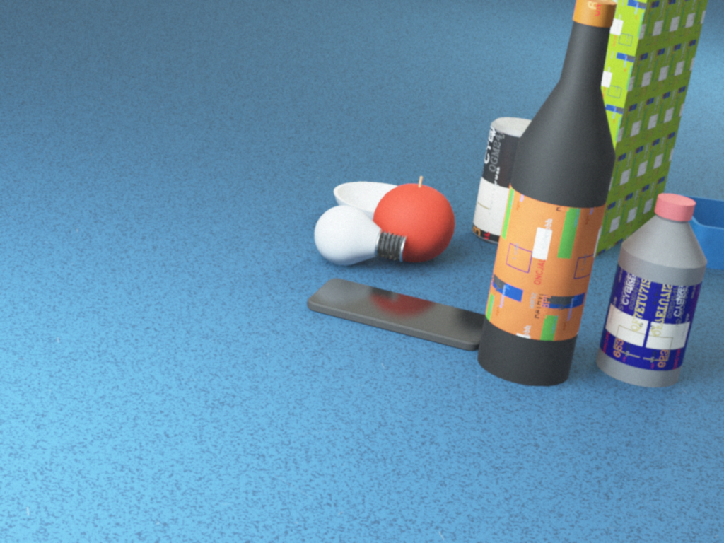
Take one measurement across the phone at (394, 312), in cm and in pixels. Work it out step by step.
True span ≈ 14.8 cm
Edges: (315, 292), (481, 334)
Span in the image = √((481 − 315)² + (334 − 292)²) = 171 px
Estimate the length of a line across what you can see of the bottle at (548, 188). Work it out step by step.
True span ≈ 7.4 cm
Edges: (511, 181), (606, 200)
Span in the image = √((606 − 511)² + (200 − 181)²) = 97 px
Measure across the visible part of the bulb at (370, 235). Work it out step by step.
True span ≈ 8.1 cm
Edges: (314, 235), (402, 235)
Span in the image = 402 − 314 = 88 px
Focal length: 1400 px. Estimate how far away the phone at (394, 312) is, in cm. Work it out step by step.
Distance = focal length × true span / span in the image = 1400 × 14.8 / 171 = 121.2 cm
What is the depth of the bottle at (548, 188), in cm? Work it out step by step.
Distance = focal length × true span / span in the image = 1400 × 7.4 / 97 = 106.8 cm
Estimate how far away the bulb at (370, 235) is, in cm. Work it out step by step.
Distance = focal length × true span / span in the image = 1400 × 8.1 / 88 = 128.9 cm
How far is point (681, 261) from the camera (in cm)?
111.0
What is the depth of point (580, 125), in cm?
104.9
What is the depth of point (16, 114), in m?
1.632
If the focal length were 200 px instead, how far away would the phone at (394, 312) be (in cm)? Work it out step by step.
Distance = focal length × true span / span in the image = 200 × 14.8 / 171 = 17.3 cm
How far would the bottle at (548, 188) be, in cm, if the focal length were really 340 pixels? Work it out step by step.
Distance = focal length × true span / span in the image = 340 × 7.4 / 97 = 25.9 cm
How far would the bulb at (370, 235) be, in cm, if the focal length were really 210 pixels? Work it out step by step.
Distance = focal length × true span / span in the image = 210 × 8.1 / 88 = 19.3 cm
